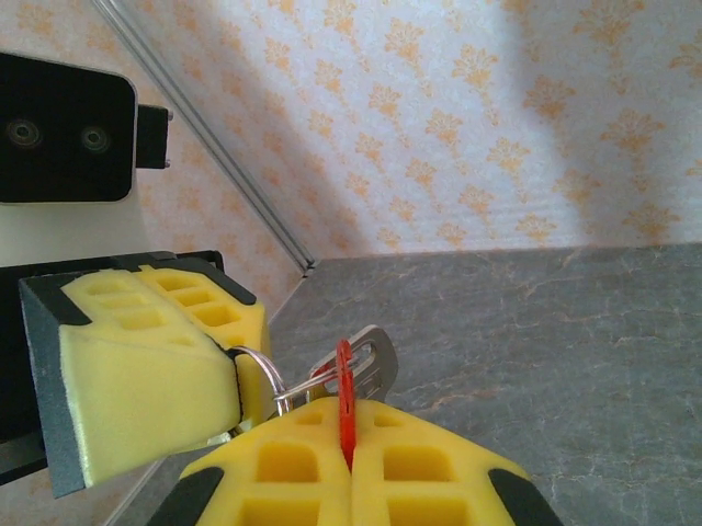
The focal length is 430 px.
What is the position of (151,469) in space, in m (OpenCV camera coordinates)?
(-0.356, 0.368, 0.743)

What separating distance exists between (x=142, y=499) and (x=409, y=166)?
2.236 feet

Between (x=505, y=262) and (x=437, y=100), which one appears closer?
(x=437, y=100)

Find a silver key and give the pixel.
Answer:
(372,352)

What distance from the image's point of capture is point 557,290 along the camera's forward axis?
22.05 inches

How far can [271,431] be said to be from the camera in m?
0.07

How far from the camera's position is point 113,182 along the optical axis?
0.15 m

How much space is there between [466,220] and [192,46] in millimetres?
559

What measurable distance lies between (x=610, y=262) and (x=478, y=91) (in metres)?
0.28

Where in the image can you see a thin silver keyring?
(270, 366)

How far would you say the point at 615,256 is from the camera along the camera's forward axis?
550 millimetres

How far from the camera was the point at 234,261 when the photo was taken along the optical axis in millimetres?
934

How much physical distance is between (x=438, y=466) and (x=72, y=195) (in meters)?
0.14

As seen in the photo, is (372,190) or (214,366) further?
(372,190)

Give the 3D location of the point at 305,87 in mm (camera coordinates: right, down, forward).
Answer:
(-78, -271, 672)

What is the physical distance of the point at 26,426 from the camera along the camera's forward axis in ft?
0.43

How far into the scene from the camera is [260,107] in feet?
2.50

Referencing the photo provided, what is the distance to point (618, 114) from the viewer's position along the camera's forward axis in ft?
1.51

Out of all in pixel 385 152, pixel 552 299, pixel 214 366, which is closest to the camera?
pixel 214 366
